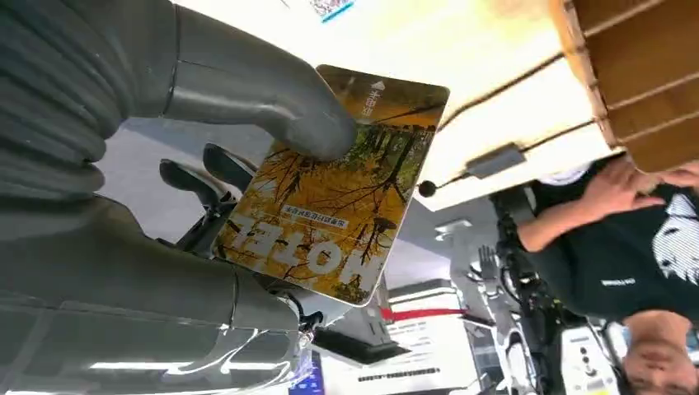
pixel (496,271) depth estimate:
2.27 m.
